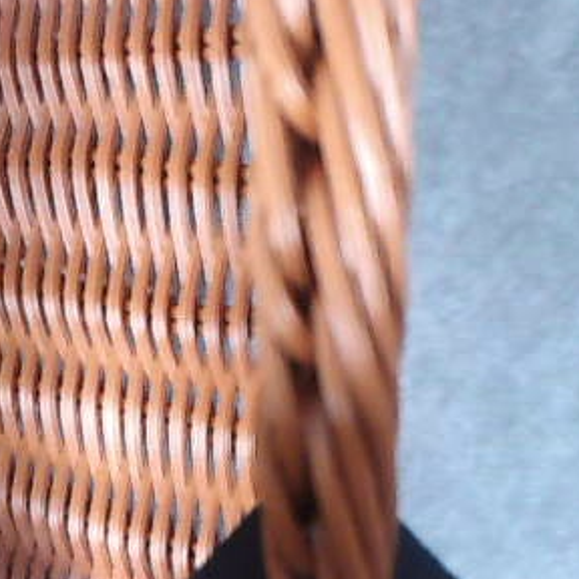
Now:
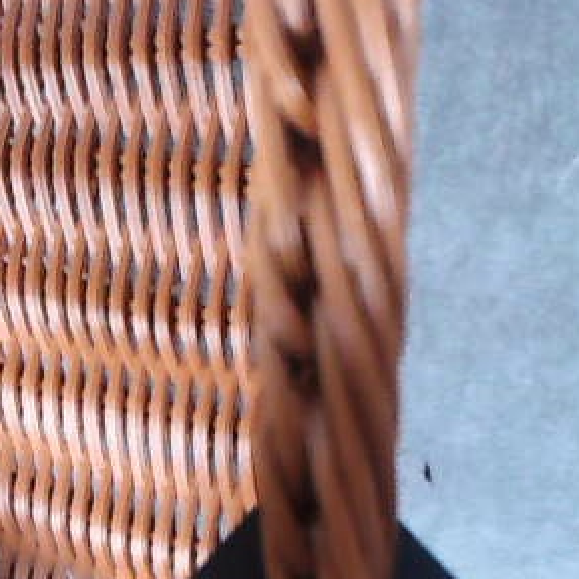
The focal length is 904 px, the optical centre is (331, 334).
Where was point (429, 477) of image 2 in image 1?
out of view
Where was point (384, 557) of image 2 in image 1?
on the gripper
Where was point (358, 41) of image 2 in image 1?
moved
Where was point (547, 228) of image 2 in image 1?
out of view
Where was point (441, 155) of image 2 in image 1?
out of view
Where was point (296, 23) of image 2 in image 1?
moved
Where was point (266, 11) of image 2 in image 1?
moved
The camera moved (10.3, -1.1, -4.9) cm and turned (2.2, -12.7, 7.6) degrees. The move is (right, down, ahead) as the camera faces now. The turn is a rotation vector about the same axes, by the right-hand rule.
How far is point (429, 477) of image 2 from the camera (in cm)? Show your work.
Match in image 1: out of view, so can't triangulate
Estimated depth ≈ 26.0 cm
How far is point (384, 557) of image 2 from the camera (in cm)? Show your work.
Match in image 1: it moves with the camera, so can't triangulate
Estimated depth ≈ 9.1 cm
